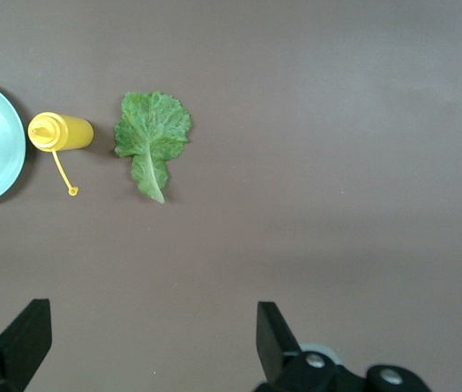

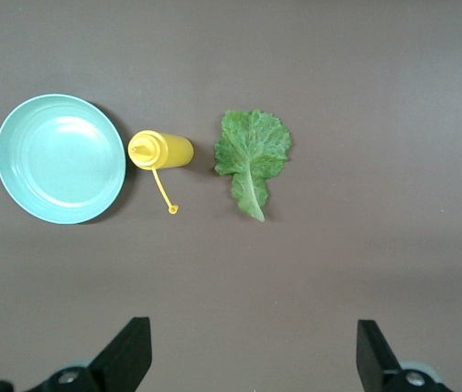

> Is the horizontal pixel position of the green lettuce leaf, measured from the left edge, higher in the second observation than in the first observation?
Yes.
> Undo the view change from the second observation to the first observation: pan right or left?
Left.
